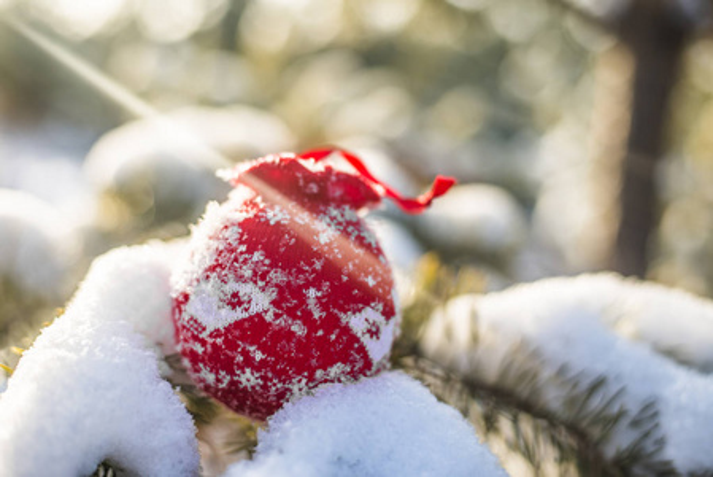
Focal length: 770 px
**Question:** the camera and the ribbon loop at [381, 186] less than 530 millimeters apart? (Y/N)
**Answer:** Y

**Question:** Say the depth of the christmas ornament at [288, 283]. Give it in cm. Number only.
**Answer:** 25.0

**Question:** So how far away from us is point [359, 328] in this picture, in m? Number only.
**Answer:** 0.254

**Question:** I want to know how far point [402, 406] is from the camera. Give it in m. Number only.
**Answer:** 0.247

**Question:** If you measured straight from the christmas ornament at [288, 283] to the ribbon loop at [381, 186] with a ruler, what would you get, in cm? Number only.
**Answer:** 5.4

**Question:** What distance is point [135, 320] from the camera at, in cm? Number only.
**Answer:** 26.6

